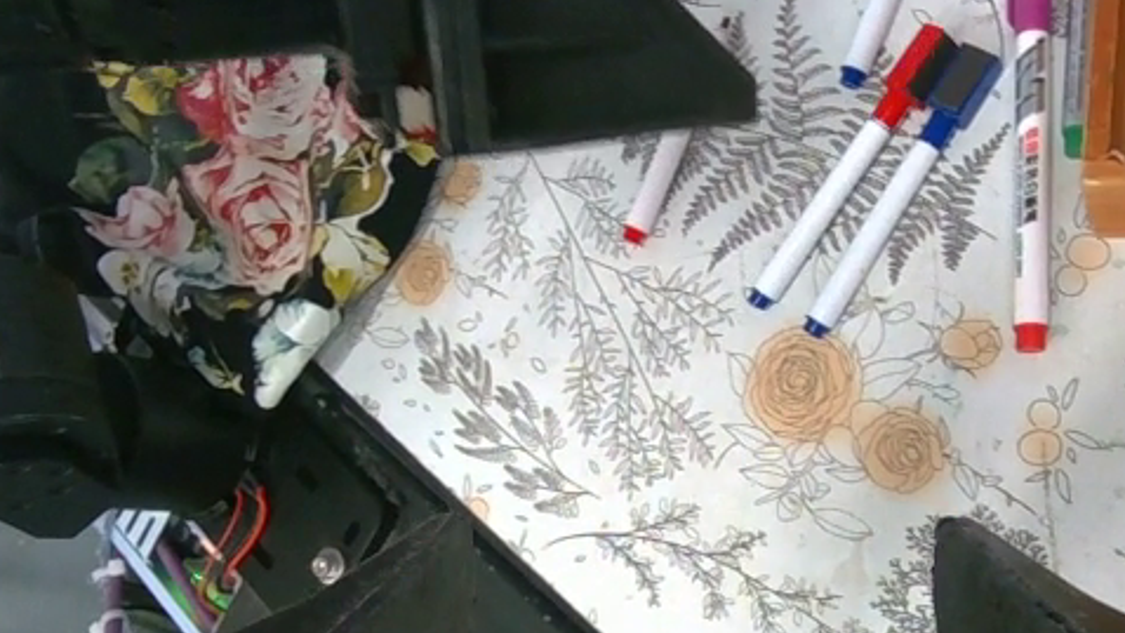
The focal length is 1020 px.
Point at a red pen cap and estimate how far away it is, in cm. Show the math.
Pixel: (902, 100)
Endpoints: (888, 128), (933, 24)
Size in the image = √((933 - 888)² + (128 - 24)²) = 113 px
Physical size ≈ 3.5 cm
Distance from the camera = focal length × physical size / size in the image = 1020 × 3.5 / 113 = 31.6 cm
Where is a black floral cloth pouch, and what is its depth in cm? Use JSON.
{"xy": [203, 184], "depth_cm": 42.7}
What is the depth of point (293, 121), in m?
0.42
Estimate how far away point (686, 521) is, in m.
0.36
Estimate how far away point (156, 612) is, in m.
0.47
